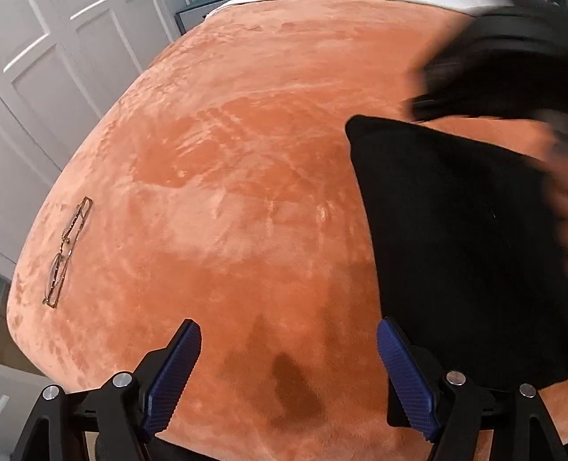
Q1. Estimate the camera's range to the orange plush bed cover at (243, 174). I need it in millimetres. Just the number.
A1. 261

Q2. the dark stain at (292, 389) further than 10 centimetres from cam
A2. yes

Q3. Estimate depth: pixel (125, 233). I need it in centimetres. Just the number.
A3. 24.4

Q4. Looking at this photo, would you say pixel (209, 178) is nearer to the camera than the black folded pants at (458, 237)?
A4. no

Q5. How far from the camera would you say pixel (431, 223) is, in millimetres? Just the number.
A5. 173

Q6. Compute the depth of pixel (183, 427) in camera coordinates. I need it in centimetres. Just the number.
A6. 14.6

